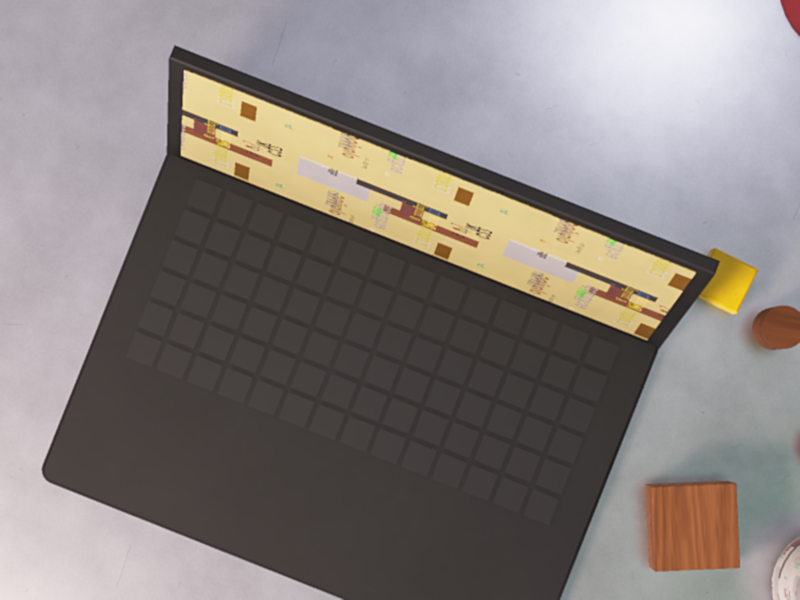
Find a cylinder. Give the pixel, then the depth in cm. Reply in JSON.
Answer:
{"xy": [777, 327], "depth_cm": 181.9}

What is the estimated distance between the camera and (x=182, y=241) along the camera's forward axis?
1.862 meters

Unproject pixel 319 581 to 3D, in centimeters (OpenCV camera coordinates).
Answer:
(-4.6, 16.2, 185.7)

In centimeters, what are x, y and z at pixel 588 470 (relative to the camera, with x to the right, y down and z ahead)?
(10.9, 9.8, 185.8)

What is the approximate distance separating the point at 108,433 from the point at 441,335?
0.201m

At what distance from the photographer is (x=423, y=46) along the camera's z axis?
1.877 metres

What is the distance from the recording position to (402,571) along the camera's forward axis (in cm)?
185.7

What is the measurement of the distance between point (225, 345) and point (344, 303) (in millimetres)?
73

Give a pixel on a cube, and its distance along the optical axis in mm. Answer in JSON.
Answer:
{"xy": [692, 526], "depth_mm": 1821}

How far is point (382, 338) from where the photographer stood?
6.100ft

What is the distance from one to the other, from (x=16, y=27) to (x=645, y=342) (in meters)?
0.410

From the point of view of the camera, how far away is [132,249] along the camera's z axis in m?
1.862

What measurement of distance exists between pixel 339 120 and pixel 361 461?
0.258 m

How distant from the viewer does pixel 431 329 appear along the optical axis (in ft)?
6.100

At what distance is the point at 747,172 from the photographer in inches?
73.80

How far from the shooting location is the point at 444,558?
6.093 feet
